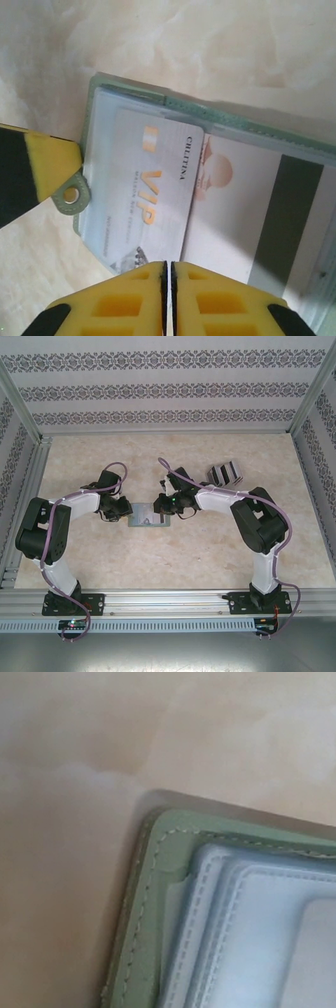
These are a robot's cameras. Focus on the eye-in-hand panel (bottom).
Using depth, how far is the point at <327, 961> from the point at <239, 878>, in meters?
Approx. 0.033 meters.
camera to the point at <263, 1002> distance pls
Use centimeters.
Approx. 10.4 centimeters.
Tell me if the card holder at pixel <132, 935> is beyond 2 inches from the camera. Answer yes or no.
Yes.
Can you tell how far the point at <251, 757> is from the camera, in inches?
Approx. 3.9 inches.
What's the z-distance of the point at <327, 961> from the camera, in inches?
Approx. 4.4 inches.
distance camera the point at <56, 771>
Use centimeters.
Approx. 7.9 centimeters.
